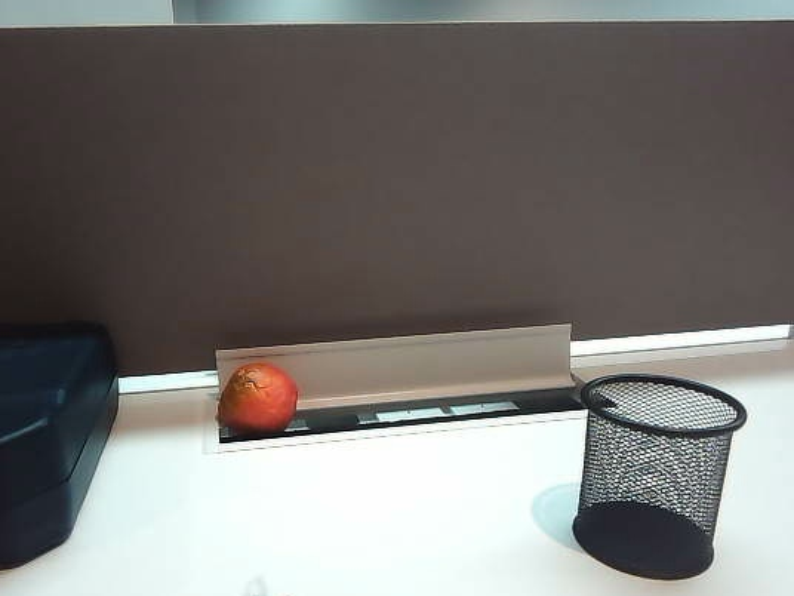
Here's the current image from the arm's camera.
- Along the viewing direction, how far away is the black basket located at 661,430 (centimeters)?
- roughly 37.3 centimeters
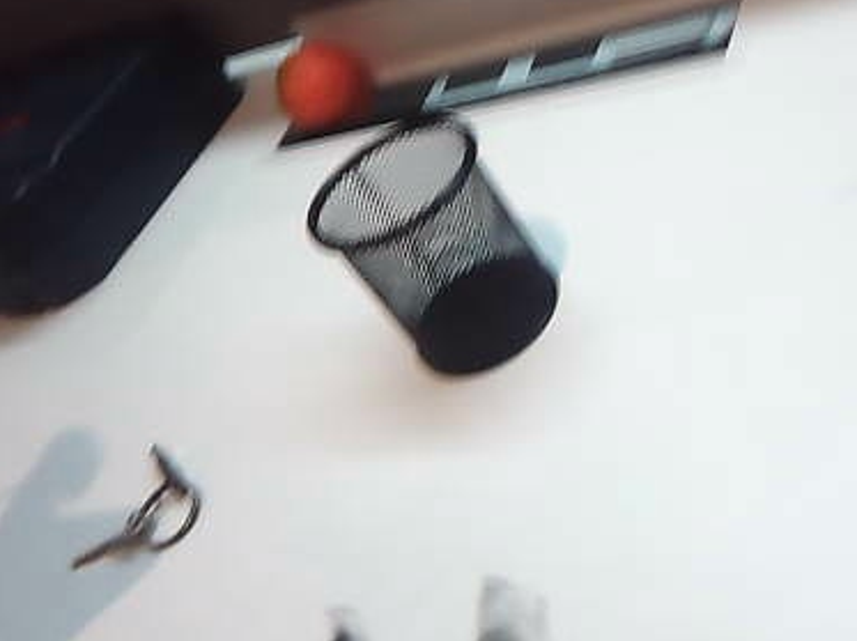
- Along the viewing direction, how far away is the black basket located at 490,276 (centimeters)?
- roughly 50.2 centimeters
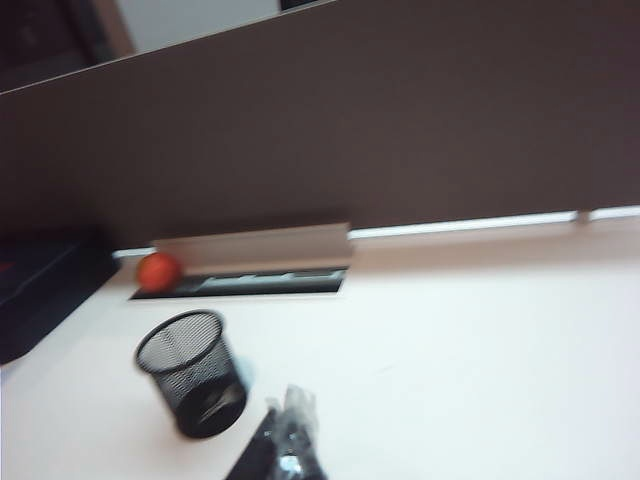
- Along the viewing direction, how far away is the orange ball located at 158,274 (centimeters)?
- roughly 74.8 centimeters
